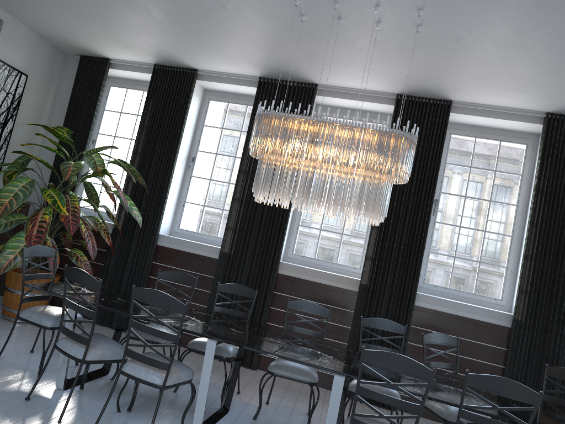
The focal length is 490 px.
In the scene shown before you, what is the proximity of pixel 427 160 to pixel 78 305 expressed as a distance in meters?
3.73

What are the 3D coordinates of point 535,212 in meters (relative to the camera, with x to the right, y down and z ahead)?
(2.55, 0.21, 4.93)

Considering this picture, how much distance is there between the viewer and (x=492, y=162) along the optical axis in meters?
5.52

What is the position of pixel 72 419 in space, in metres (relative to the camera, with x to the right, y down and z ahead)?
(-1.37, 1.48, 3.19)

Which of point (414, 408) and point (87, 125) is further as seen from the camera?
point (87, 125)

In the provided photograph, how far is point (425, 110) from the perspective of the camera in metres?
5.40

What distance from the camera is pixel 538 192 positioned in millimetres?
4957

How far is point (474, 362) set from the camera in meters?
4.92

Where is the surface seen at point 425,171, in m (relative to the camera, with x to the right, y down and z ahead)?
(1.54, -0.22, 5.27)

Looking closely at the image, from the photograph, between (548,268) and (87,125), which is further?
(87,125)

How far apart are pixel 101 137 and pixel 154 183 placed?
1.41 meters

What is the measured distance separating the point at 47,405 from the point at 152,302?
3.61 feet

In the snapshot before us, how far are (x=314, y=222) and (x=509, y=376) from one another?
8.48ft

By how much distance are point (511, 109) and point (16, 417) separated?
5.13 m

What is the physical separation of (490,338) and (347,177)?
104 inches

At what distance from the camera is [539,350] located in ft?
15.6

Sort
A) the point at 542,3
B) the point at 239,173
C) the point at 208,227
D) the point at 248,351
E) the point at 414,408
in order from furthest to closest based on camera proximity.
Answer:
the point at 208,227 → the point at 239,173 → the point at 248,351 → the point at 542,3 → the point at 414,408

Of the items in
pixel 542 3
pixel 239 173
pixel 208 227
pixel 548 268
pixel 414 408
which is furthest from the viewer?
pixel 208 227

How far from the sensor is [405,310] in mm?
5068

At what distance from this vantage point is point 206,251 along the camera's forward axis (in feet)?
19.0

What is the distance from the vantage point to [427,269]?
5.50 metres

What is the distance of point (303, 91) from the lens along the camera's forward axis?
18.7 feet

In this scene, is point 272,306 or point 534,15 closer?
point 534,15
